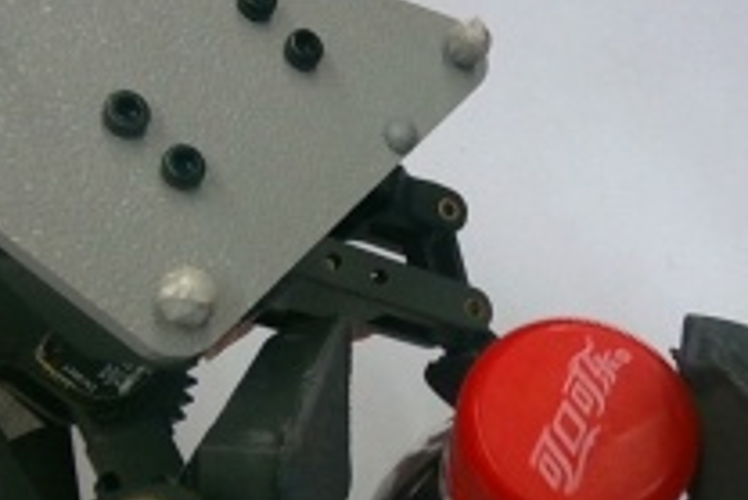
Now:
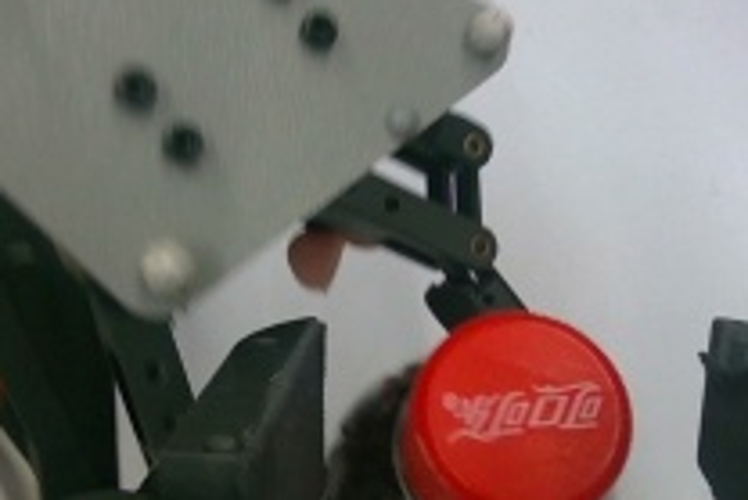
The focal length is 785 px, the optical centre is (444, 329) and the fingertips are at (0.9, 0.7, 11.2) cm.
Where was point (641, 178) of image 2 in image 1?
[597, 264]
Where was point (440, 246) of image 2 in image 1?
[435, 314]
